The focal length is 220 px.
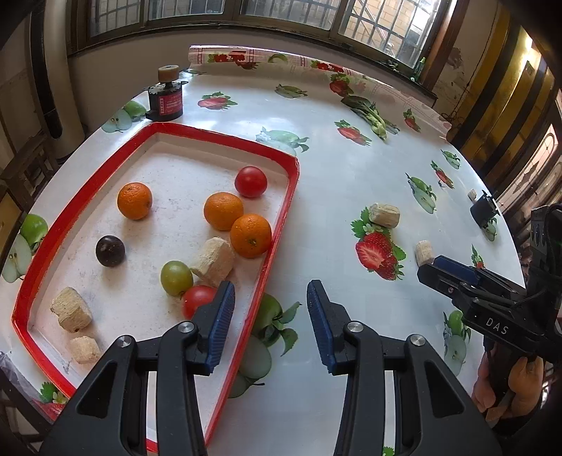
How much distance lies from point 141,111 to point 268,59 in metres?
0.314

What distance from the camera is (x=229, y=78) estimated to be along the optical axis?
1.440 feet

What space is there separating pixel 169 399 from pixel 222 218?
149 mm

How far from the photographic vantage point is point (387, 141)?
39.5 centimetres

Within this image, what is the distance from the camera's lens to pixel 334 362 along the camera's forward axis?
0.065 m

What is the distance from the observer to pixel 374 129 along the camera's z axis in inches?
15.69

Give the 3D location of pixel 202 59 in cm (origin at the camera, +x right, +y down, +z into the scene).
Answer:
(-16.1, -40.6, 37.6)

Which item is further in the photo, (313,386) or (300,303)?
(300,303)

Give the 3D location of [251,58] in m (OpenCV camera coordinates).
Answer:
(-0.043, -0.403, 0.390)

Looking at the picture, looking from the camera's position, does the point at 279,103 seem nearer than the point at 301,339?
No

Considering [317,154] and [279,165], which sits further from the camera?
[317,154]

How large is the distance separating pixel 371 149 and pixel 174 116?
35.1cm

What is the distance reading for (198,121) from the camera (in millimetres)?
301

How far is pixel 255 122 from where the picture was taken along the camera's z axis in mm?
322

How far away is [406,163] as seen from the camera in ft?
1.175

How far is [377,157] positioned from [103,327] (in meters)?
0.443

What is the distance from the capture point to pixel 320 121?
368mm

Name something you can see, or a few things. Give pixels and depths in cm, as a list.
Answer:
- dark plum [110,251]: 14.3 cm
- tabletop [351,182]: 27.7 cm
- red tray [281,224]: 18.0 cm
- green grape [176,277]: 14.4 cm
